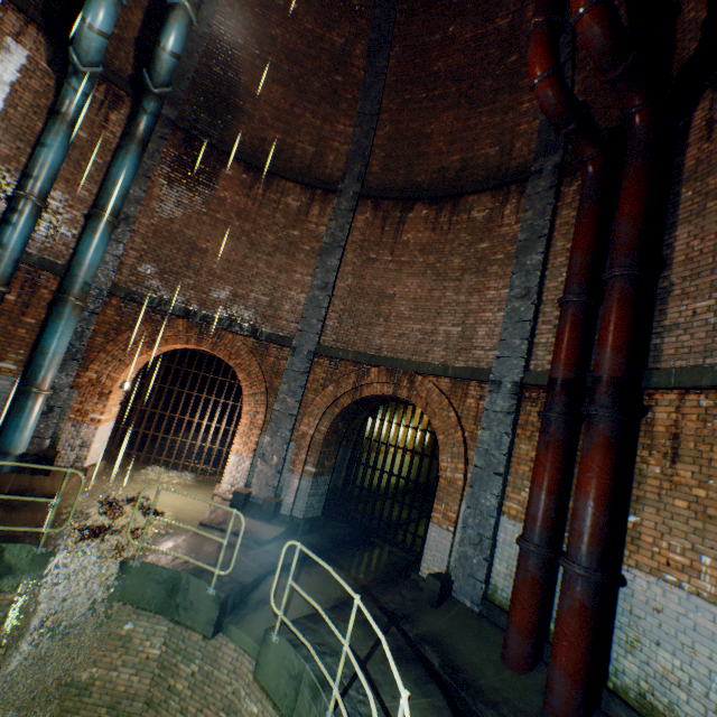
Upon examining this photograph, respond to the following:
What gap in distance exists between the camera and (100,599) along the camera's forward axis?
6.20m

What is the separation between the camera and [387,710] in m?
4.22

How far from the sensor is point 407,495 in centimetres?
1716

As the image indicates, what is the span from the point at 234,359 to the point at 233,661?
669 centimetres

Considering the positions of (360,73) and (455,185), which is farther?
(360,73)

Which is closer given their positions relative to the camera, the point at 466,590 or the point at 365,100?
the point at 466,590

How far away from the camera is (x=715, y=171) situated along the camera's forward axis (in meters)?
5.24

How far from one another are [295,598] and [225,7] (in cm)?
1472

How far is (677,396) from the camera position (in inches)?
192

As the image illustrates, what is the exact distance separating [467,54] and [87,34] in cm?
896

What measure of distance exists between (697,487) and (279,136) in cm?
1258

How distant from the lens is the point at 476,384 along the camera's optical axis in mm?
7938

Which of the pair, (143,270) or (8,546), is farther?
(143,270)

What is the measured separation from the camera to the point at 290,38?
1059 centimetres

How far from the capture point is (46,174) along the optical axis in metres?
7.80

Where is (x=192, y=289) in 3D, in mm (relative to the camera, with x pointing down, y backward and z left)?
(-1923, -10008, 4644)

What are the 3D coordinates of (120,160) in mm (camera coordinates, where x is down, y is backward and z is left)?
(-4839, -8773, 5826)

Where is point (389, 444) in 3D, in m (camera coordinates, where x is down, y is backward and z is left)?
(2.83, -11.84, -1.02)

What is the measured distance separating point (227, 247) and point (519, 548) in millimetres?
10070

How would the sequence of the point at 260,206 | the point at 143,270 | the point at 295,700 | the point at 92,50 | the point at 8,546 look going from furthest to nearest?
the point at 260,206 → the point at 143,270 → the point at 92,50 → the point at 8,546 → the point at 295,700

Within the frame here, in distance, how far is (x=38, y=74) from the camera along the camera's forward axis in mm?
7941

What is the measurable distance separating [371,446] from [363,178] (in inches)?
336

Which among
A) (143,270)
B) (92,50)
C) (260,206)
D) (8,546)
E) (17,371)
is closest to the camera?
(8,546)
